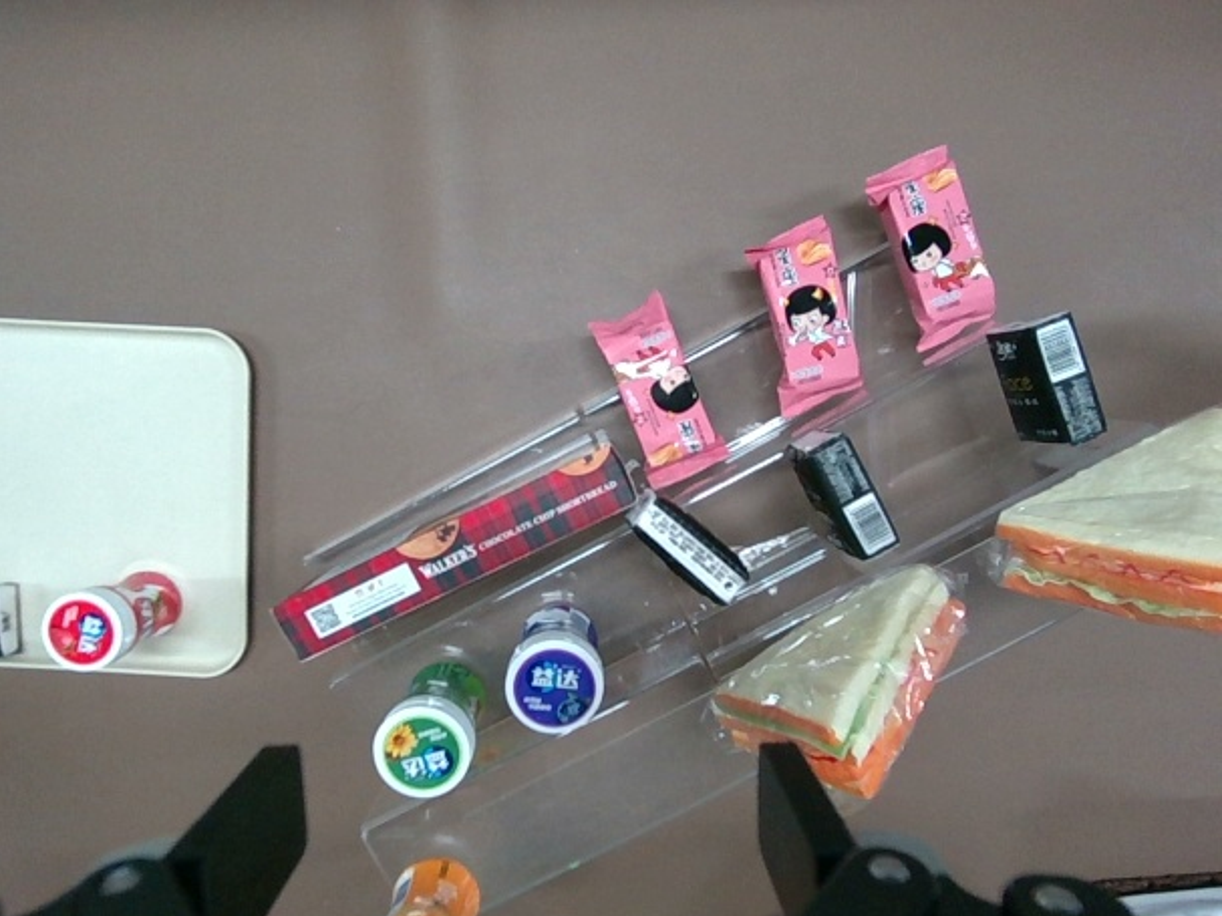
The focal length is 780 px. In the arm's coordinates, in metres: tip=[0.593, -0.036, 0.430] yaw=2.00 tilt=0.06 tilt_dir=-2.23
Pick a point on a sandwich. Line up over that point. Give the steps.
Sandwich: at (844, 685)
Going straight down, the gripper lands at: (588, 530)
Offset right in the image ≈ 0.121 m
Offset up in the image ≈ -0.058 m
Image right, in the arm's axes = (cos(yaw), sin(yaw)) = (cos(2.00), sin(2.00)) = (-0.416, 0.909)
Image up, in the arm's axes = (-sin(yaw), cos(yaw)) = (-0.909, -0.416)
Move = offset right × image right + offset up × image up = 0.121 × (-0.416, 0.909) + (-0.058) × (-0.909, -0.416) = (0.002, 0.134) m
Target = tip + move = (0.593, -0.036) + (0.002, 0.134) = (0.595, 0.098) m
Distance to move = √(0.002² + 0.134²) = 0.134 m
Already lined up (within 0.02 m)? 0.134 ≥ 0.02, so no
